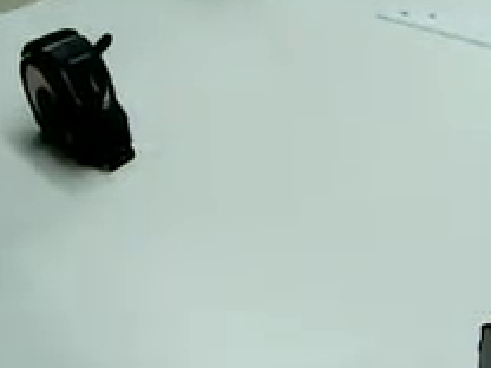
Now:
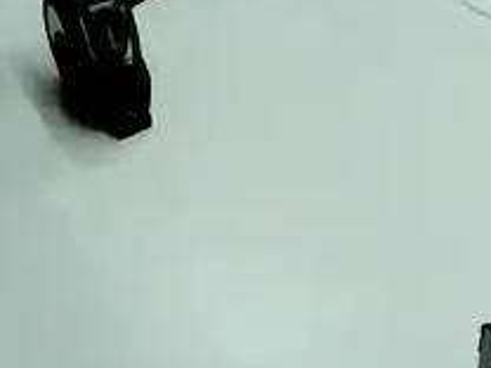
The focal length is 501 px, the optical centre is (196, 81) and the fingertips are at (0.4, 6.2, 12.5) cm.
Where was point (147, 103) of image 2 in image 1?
[129, 138]
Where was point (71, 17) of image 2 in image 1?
[55, 72]
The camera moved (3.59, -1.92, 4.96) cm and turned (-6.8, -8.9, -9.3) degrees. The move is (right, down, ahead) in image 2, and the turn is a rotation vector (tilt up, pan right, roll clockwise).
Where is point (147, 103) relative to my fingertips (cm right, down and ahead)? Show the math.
Match in image 1: (129, 138)
Lens distortion: small
With the camera's turn undone = (129, 138) rotated by (6.8, 8.9, 9.3) degrees = (204, 73)
Shift in x = 204 − 147 = 57 px
Pixels from centre = 204 − 196 = 8 px
Depth = (focal length × move right − pixels from centre × move ahead) ÷ shift = (501 × 3.59 − 8 × 4.96) ÷ 57 = (1798.59 − 39.68) ÷ 57 = 1758.91 ÷ 57 = 30.9 cm
Right of the camera = (x − centre x) × depth ÷ focal length = (147 − 196) × 30.9 ÷ 501 = -3.0 cm
Down from the camera = (y − centre y) × depth ÷ focal length = (103 − 81) × 30.9 ÷ 501 = 1.4 cm
From the fingertips = (right, down, depth) − fingertips = (-3.0, 1.4, 30.9) − (0.4, 6.2, 12.5) = (-3.4, -4.8, 18.4) cm
If I closed now, would that point be between the fingertips? no
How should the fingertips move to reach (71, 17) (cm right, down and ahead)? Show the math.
Match in image 1: (55, 72)
Lens distortion: small
With the camera's turn undone = (55, 72) rotated by (6.8, 8.9, 9.3) degrees = (143, -3)
Shift in x = 143 − 71 = 72 px
Pixels from centre = 143 − 196 = -53 px
Depth = (focal length × move right − pixels from centre × move ahead) ÷ shift = (501 × 3.59 − (-53) × 4.96) ÷ 72 = (1798.59 − (-262.88)) ÷ 72 = 2061.47 ÷ 72 = 28.6 cm
Right of the camera ≈ -7.3 cm
Down from the camera ≈ -3.8 cm
From the fingertips = (right, down, depth) − fingertips = (-7.3, -3.8, 28.6) − (0.4, 6.2, 12.5) = (-7.7, -10.0, 16.1) cm
If I closed now, would that point be between the fingertips? no
